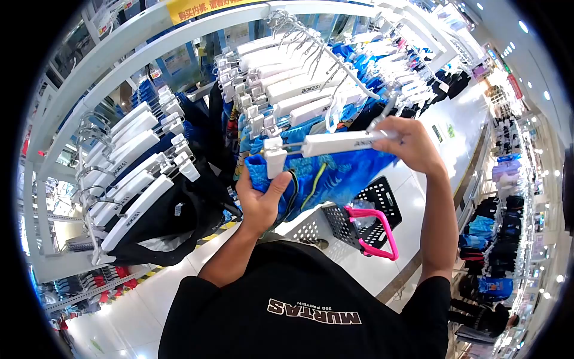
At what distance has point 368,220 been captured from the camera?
5.135ft

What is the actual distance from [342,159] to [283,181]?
0.113 meters

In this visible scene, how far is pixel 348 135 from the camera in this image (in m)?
0.237

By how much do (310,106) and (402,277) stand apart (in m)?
2.556

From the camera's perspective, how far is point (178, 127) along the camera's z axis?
0.249m

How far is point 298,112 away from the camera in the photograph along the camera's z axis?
247mm

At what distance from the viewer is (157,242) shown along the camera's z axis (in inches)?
13.26

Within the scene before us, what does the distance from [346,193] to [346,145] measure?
309 millimetres

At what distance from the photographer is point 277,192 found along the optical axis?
0.850ft

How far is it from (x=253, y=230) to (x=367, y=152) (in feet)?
0.796

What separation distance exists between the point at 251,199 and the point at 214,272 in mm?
197

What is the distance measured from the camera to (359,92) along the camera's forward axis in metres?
0.295

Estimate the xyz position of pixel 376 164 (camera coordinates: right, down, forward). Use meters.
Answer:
(0.172, -0.059, 0.379)

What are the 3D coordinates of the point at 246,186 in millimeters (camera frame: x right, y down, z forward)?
(-77, -7, 260)

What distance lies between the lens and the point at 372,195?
1503 mm

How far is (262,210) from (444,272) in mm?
382

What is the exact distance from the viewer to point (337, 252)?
171.4 centimetres

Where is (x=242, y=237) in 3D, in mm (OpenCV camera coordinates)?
(-95, 79, 295)
